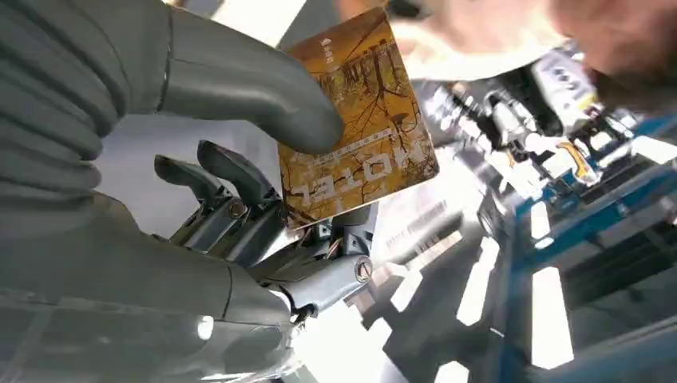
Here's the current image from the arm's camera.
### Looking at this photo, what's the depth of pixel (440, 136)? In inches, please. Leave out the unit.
148.5

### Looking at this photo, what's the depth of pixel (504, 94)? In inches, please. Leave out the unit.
75.6

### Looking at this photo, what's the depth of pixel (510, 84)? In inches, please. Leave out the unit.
75.1

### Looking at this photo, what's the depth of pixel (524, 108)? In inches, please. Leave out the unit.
76.2

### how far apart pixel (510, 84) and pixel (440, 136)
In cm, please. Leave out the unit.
187.1

